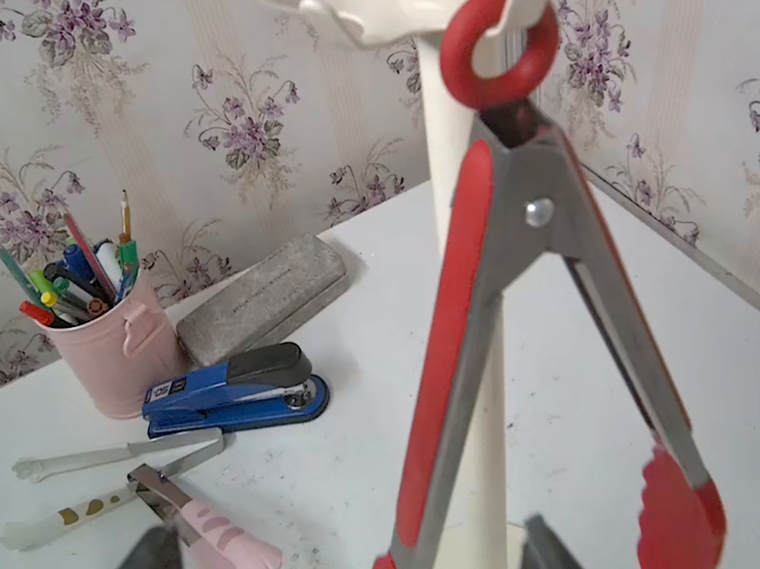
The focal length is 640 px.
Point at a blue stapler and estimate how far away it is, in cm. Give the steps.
Position in the image: (262, 388)
Edge pixels: (228, 358), (240, 429)
Span in pixels = √((240 − 228)² + (429 − 358)²) = 72 px
Physical span ≈ 6.0 cm
Depth = focal length × physical span ÷ span in pixels = 640 × 6.0 ÷ 72 = 53.3 cm
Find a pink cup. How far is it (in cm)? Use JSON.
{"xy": [122, 353], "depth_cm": 52.9}
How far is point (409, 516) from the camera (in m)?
0.162
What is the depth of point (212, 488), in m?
0.510
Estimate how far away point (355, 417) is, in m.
0.531
